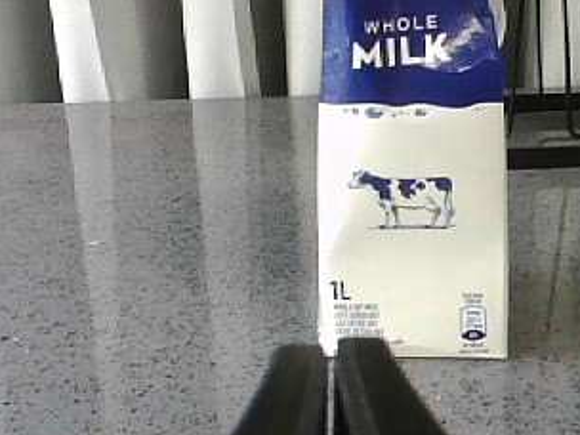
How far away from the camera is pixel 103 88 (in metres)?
0.78

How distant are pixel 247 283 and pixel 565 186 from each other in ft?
0.69

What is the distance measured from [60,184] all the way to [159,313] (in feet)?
0.66

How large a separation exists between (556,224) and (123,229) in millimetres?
240

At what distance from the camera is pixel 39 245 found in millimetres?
524

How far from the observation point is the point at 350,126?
1.131 ft

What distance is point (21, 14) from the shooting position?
786mm

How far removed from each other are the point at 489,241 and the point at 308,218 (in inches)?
7.27

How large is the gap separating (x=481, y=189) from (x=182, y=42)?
488 millimetres

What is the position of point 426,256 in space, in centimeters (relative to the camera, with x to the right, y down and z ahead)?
(5.3, 1.5, 36.3)

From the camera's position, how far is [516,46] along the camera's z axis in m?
0.71

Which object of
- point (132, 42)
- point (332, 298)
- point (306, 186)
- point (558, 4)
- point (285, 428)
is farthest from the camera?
point (132, 42)

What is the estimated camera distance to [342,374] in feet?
0.35

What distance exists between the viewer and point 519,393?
0.36 m

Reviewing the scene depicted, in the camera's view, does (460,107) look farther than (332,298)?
No

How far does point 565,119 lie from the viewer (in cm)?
66.1

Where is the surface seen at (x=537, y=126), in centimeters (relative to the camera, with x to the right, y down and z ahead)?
(17.4, -6.4, 64.7)

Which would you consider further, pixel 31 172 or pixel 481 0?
pixel 31 172

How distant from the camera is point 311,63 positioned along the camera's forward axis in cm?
76.1

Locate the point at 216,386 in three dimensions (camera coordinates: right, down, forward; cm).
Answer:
(-2.9, 6.8, 38.3)

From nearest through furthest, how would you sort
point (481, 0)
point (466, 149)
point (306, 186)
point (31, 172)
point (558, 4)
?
point (481, 0), point (466, 149), point (306, 186), point (31, 172), point (558, 4)

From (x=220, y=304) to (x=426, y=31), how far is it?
0.18 meters

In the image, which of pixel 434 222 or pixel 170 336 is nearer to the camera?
pixel 434 222
